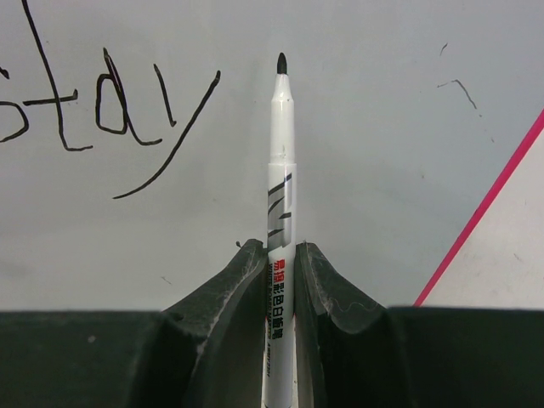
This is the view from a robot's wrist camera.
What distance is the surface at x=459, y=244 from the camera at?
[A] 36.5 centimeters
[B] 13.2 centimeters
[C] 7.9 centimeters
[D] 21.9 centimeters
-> D
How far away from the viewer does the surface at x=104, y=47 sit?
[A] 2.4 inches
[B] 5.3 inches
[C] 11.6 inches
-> B
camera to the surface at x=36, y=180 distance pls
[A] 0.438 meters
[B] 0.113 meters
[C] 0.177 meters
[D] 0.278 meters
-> C
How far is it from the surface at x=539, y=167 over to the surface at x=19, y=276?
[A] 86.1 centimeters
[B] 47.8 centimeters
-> B
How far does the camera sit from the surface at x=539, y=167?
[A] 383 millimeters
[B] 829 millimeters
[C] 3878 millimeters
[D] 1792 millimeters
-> A
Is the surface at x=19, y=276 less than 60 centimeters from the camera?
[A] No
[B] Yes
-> B
